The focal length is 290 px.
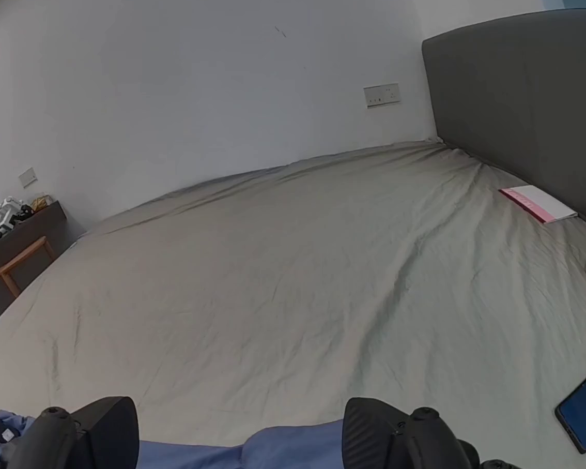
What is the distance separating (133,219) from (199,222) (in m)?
0.535

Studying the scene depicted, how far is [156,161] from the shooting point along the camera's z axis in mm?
1432

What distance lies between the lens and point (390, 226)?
68.0 cm

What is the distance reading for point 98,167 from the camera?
142.5cm

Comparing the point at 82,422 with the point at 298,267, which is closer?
the point at 82,422

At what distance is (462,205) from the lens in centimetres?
70.1

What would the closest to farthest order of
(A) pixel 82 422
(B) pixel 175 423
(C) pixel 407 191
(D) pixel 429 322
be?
(A) pixel 82 422, (B) pixel 175 423, (D) pixel 429 322, (C) pixel 407 191

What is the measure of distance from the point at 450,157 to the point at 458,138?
154mm

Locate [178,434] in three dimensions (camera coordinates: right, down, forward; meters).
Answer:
(-0.144, 0.262, 0.301)

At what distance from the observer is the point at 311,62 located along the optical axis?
1.252m

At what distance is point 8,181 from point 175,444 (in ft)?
7.467

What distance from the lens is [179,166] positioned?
1454 mm

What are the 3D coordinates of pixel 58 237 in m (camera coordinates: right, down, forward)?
(-1.557, -0.033, 1.540)

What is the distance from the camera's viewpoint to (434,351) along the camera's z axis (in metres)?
0.353

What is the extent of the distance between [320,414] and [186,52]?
1518 mm

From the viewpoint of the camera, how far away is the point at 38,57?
3.533 ft

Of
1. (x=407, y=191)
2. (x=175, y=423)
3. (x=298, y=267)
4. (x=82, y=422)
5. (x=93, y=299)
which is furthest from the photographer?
(x=407, y=191)

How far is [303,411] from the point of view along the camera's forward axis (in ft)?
1.033

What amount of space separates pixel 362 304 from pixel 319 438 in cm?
23.8

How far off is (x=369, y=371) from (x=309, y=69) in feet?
4.331

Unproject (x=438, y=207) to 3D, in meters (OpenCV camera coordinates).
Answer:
(0.381, -0.079, 0.717)

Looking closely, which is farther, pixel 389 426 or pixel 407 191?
pixel 407 191

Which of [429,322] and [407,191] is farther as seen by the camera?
[407,191]
